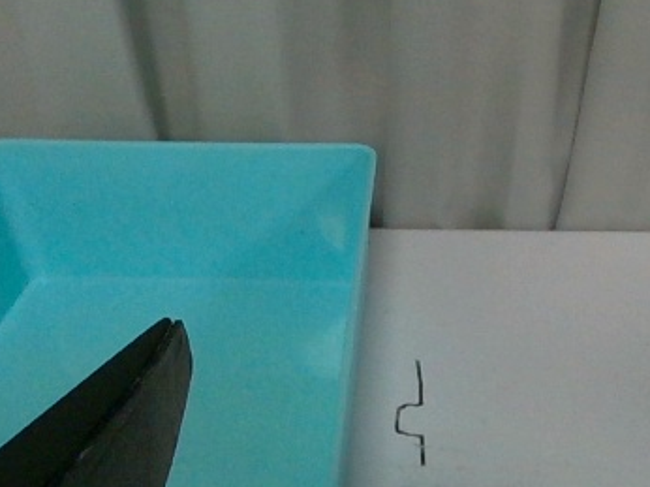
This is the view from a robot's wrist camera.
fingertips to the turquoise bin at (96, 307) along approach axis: 287 mm.
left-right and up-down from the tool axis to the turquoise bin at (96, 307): 208 mm left; 243 mm down.
